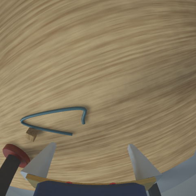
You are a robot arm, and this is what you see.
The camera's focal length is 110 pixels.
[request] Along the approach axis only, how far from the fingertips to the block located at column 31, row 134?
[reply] ~4.7 cm
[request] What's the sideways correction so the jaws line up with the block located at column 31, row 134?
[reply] Left: 12.1 cm
